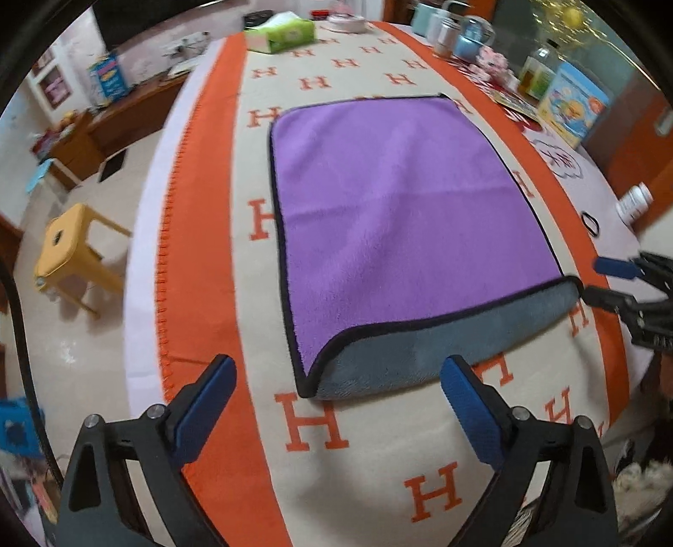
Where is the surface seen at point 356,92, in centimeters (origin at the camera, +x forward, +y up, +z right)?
(32.0, 26.9, 2.9)

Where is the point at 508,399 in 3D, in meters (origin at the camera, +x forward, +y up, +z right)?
(0.168, -0.106, 0.148)

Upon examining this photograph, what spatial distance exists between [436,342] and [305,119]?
0.934 feet

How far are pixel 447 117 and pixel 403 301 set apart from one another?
28.3cm

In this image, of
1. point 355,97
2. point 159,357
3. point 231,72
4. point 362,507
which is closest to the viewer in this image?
point 362,507

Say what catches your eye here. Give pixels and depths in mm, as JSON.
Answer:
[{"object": "H-pattern blanket", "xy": [312, 422], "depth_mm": 163}]

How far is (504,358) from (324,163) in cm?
25.0

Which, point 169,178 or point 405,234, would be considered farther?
point 169,178

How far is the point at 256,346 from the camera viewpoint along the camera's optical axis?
0.601 ft

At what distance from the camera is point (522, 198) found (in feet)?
0.814

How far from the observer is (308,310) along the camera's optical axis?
191mm

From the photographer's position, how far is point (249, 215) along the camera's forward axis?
22.8 centimetres

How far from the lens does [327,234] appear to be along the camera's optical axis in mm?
216

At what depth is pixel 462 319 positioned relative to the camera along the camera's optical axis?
0.188m

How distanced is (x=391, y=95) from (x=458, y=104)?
0.118 metres

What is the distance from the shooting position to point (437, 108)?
0.994 ft

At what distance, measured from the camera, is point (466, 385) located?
0.086m

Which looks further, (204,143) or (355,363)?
(204,143)
